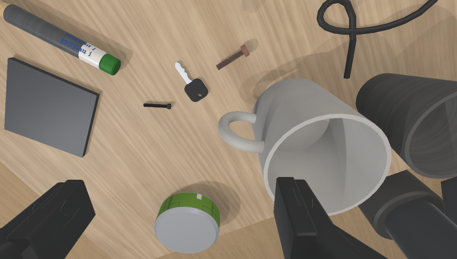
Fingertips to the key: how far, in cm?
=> 16.5 centimetres.
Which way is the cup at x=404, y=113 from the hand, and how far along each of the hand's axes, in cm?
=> Right 15.0 centimetres; up 0.1 centimetres; forward 8.8 centimetres.
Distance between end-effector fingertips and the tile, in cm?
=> 24.2 centimetres.
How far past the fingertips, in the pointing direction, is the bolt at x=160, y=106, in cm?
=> 16.2 centimetres.
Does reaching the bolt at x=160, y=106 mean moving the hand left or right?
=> Left.
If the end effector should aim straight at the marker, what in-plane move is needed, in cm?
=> Left 13.6 centimetres; up 5.0 centimetres.
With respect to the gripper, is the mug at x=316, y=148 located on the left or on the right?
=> Right.
